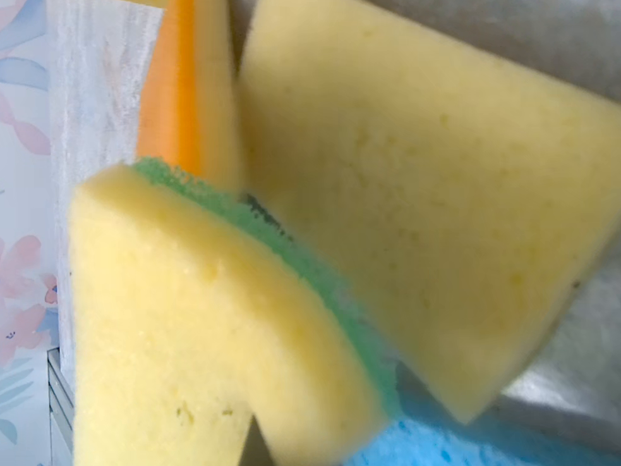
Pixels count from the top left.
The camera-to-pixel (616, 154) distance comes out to 7.4 cm.
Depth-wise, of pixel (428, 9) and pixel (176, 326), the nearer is pixel (176, 326).
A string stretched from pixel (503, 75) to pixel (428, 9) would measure 4.1 cm.
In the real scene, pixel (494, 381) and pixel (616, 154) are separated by 4.9 cm, point to point.
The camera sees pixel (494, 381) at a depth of 9.6 cm.
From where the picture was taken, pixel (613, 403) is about 9.9 cm away.
